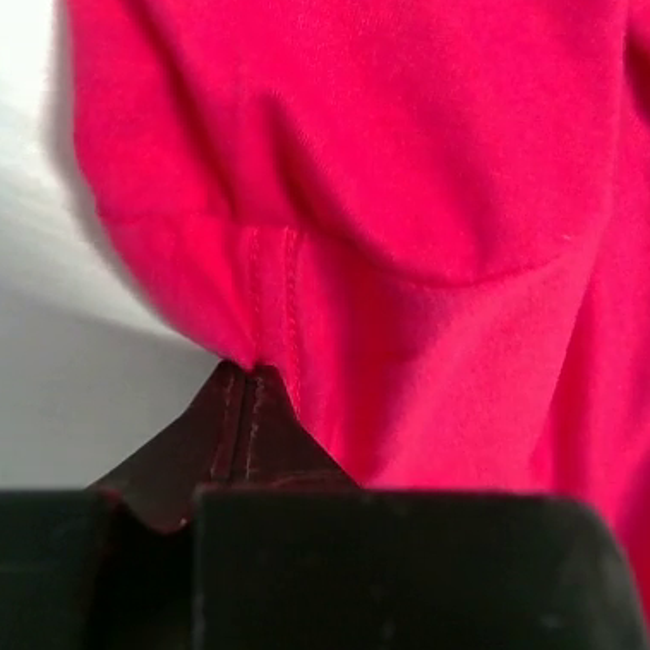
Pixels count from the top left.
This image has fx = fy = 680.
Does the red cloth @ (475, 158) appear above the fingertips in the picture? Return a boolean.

True.

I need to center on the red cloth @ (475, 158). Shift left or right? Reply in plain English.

Right for the red cloth.

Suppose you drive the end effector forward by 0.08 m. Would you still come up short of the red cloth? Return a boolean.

false

